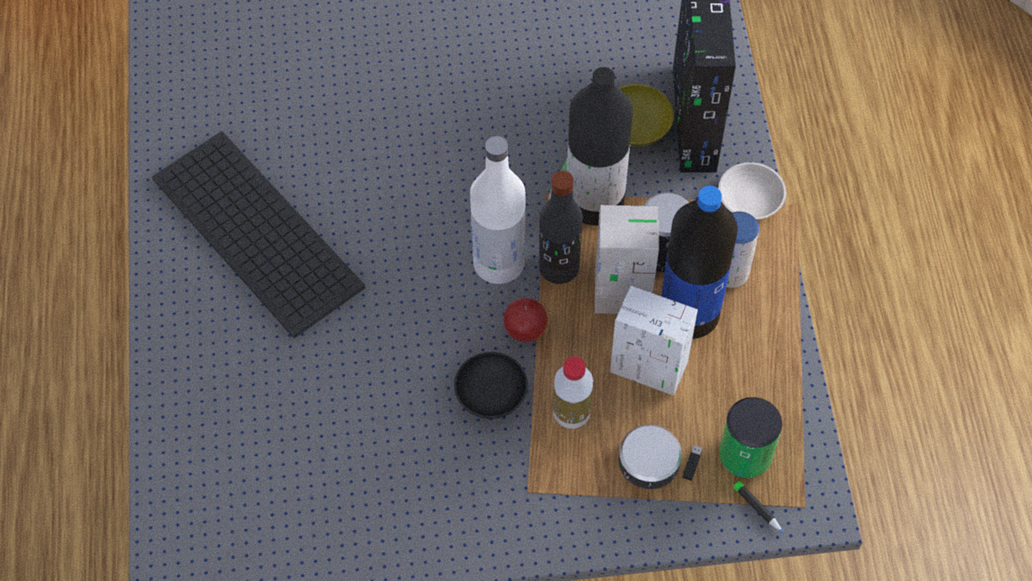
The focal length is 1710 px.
<question>Which is at less depth: the can seen at x=750, y=437 or the surface at x=783, y=170?
A. the surface at x=783, y=170
B. the can seen at x=750, y=437</question>
<answer>B</answer>
<question>Find the depth of the bottle seen at x=599, y=144.
A. 2.36 meters
B. 1.09 meters</question>
<answer>A</answer>
<question>Looking at this photo, what's the depth of the bowl seen at x=752, y=189?
A. 2.57 meters
B. 0.55 meters
C. 1.19 meters</question>
<answer>A</answer>
<question>For the surface at x=683, y=510 and the surface at x=849, y=455, whose distance to the camera is larger?
A. the surface at x=849, y=455
B. the surface at x=683, y=510</question>
<answer>A</answer>
<question>Which is farther out, the box seen at x=652, y=340 or the surface at x=866, y=63?
A. the box seen at x=652, y=340
B. the surface at x=866, y=63</question>
<answer>B</answer>
<question>What distance separates the bowl seen at x=752, y=189 from the can seen at x=750, y=437?
A. 0.47 meters
B. 0.19 meters
C. 0.30 meters
D. 0.75 meters</question>
<answer>A</answer>
<question>Compute the depth of the surface at x=741, y=486 in camera coordinates.
A. 2.33 meters
B. 0.37 meters
C. 1.26 meters
D. 0.68 meters</question>
<answer>A</answer>
<question>I'm checking: the surface at x=627, y=224 further than 6 meters from the camera?
A. Yes
B. No</question>
<answer>B</answer>
